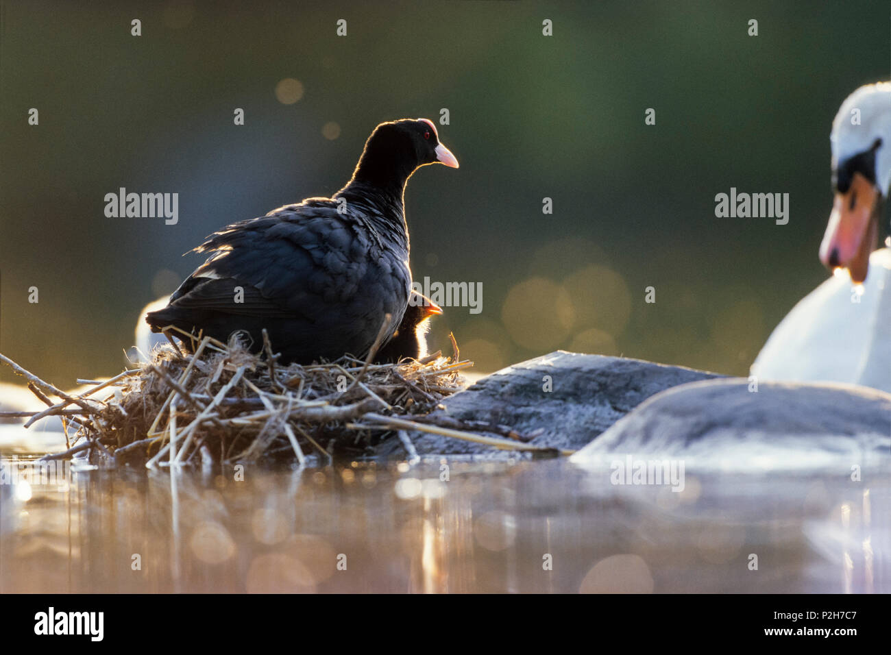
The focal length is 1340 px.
(1) Camera-to-gray rock at pixel [553, 409] range?
Solution: Approx. 41.6 inches.
(2) Camera-to-point at [340, 262] range?
Solution: Approx. 47.1 inches.
(3) Camera-to-point at [311, 410] range?
Solution: Approx. 39.5 inches.
